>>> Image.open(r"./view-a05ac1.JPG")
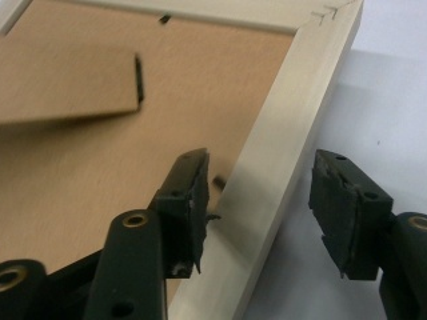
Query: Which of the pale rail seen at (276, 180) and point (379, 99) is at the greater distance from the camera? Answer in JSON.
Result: {"estimate": "point (379, 99)"}
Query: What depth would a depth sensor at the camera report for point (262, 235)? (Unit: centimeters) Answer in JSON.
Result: {"estimate_cm": 9.1}
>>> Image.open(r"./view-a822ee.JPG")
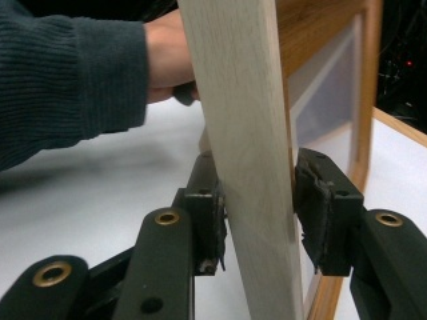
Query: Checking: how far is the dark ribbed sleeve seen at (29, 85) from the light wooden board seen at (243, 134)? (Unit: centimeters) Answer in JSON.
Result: {"estimate_cm": 17.8}
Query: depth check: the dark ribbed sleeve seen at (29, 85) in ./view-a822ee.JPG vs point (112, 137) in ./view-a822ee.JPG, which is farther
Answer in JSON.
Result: {"estimate": "point (112, 137) in ./view-a822ee.JPG"}
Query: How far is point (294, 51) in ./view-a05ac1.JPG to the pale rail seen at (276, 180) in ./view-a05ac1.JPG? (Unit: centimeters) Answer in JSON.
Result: {"estimate_cm": 6.0}
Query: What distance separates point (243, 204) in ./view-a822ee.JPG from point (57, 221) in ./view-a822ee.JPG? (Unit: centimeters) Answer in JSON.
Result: {"estimate_cm": 20.3}
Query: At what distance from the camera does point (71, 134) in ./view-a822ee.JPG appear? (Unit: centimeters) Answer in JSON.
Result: {"estimate_cm": 23.0}
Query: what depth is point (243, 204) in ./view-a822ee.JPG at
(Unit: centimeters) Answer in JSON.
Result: {"estimate_cm": 9.0}
